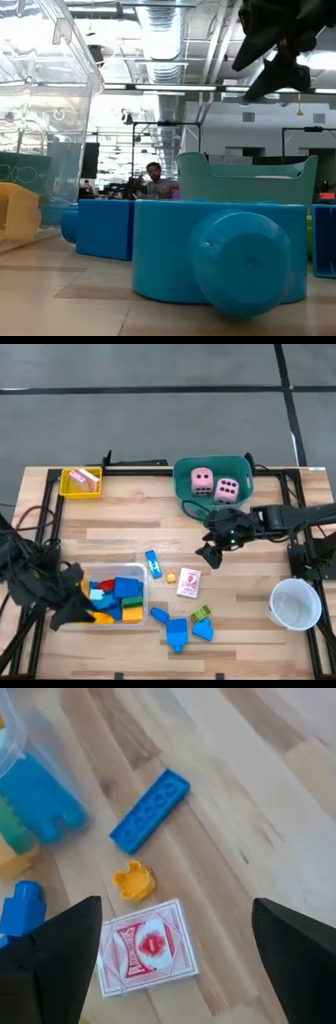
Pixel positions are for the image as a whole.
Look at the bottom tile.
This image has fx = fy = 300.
[request] What up/down adjustment of the end effector, in its own frame, centers it on the pink-white card near (148,948)? (in centimeters)
[reply] down: 11.4
[request] Euclidean distance, fingertips → the flat blue block near (149,809)? (in centimeters) Just the number.
[reply] 22.2
[request] side-to-side offset of the pink-white card near (148,948) from fingertips
(in centimeters)
[reply] left: 1.1
[request] Please estimate how far the pink-white card near (148,948) lies ahead of the gripper tips along its pointing axis. (in centimeters) Just the number.
[reply] 12.8
